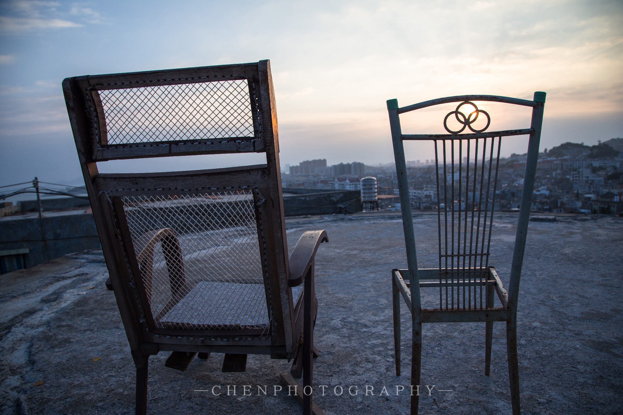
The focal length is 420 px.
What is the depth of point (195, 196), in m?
1.17
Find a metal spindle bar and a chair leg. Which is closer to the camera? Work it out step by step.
Metal spindle bar: pixel (485, 215), depth: about 126.8 cm
Chair leg: pixel (396, 322), depth: about 160.2 cm
Depths: 126.8 < 160.2
Closer: metal spindle bar
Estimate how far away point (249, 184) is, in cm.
110.9
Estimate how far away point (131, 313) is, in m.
1.27
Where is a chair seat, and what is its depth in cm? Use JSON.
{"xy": [220, 307], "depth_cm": 131.6}
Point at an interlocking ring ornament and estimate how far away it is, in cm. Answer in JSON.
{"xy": [466, 119], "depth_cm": 119.7}
